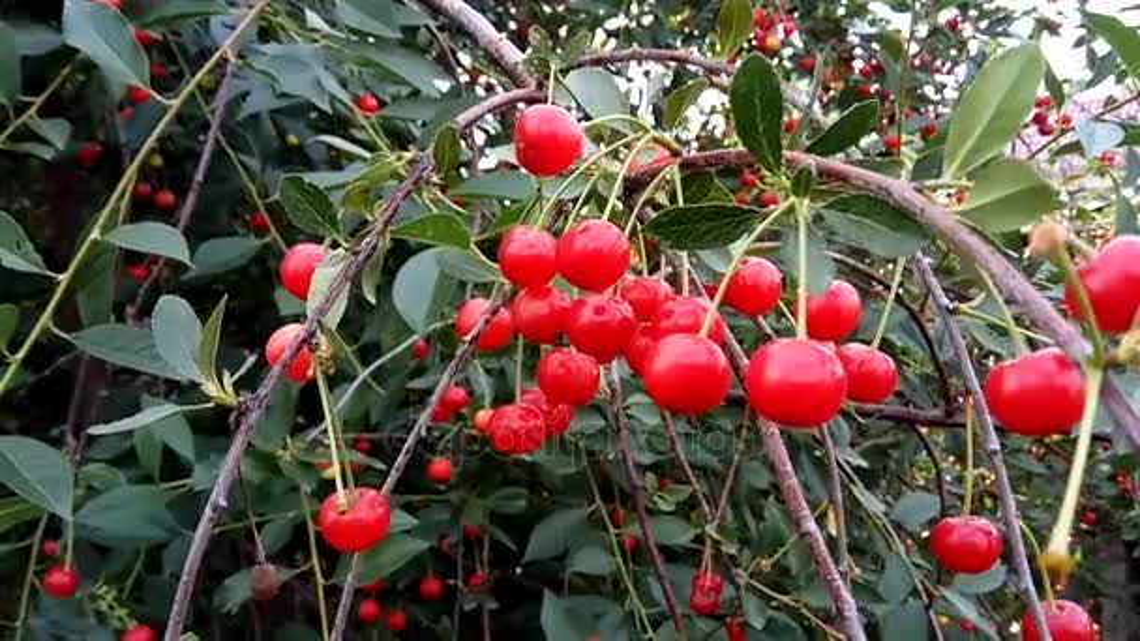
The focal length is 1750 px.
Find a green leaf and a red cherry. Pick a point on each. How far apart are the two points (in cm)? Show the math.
Green leaf: pixel (992, 109), depth ≈ 35.1 cm
Red cherry: pixel (1035, 394), depth ≈ 32.9 cm
Gap in the image plane ≈ 5.6 cm
Depth gap = 35.1 - 32.9 = 2.2 cm
Distance = √(gap in the image plane² + depth gap²) = √(5.6² + 2.2²) = 6.0 cm
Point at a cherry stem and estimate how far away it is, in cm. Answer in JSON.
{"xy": [1077, 462], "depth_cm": 26.1}
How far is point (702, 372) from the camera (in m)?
0.358
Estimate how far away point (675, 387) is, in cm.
35.9
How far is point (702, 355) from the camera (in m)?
0.359
